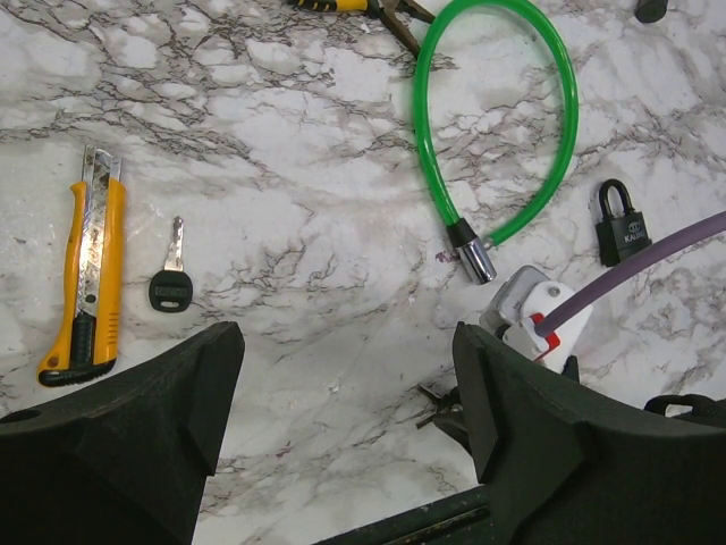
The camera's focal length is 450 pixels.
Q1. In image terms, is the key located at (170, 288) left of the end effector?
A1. Yes.

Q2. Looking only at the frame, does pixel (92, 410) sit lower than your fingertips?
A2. Yes.

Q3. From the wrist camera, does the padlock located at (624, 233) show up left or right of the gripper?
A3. Right.

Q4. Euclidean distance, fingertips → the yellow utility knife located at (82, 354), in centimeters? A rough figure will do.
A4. 19 cm.

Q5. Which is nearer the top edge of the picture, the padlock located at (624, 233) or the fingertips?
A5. The padlock located at (624, 233).

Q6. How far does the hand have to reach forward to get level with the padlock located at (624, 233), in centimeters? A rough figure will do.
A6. 24 cm.

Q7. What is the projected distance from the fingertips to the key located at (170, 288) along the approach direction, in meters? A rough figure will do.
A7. 0.10 m.

